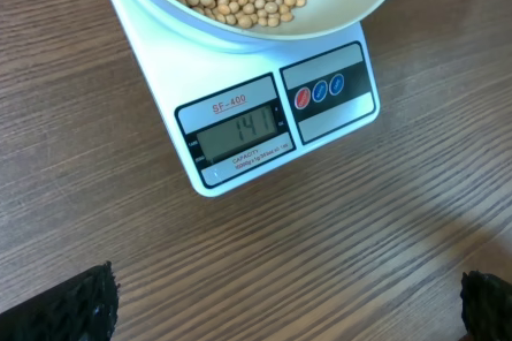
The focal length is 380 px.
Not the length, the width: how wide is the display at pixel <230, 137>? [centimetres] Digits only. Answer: 2.2
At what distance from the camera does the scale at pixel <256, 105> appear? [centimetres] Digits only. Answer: 24.3
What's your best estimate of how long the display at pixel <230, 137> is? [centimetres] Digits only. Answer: 5.0
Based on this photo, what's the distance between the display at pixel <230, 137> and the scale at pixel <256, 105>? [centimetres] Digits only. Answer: 2.7
